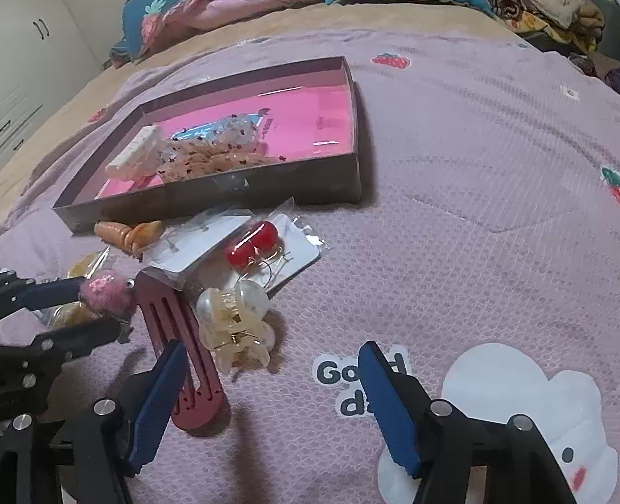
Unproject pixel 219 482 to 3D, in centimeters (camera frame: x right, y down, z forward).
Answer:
(-4.0, 11.1, 11.3)

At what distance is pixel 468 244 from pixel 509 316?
2.01 inches

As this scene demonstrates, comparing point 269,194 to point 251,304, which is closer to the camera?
point 251,304

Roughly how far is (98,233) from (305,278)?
199mm

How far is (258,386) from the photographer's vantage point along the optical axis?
0.14 m

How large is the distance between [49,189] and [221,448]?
19.90 inches

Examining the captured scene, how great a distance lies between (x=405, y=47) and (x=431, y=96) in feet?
0.68

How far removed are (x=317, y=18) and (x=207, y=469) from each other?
1006mm

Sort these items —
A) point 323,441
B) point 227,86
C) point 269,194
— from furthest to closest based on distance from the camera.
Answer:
point 227,86, point 269,194, point 323,441

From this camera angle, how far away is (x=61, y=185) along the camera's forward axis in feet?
1.17

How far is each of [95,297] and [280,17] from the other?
43.01 inches

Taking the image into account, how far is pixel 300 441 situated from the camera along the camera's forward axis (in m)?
0.12

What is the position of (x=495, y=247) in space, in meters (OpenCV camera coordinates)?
(0.115, -0.004, 0.165)

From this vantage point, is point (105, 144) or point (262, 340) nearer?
point (262, 340)

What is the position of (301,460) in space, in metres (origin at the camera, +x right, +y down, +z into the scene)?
(-0.001, 0.094, 0.117)

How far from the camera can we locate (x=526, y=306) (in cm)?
13.8

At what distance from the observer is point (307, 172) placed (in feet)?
0.64

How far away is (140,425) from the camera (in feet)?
0.21

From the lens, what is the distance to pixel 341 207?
8.21 inches

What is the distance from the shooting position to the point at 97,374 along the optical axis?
0.15 meters

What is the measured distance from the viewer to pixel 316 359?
148 mm

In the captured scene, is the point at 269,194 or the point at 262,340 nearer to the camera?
the point at 262,340

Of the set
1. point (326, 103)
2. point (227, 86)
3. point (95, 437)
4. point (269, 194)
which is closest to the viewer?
point (95, 437)
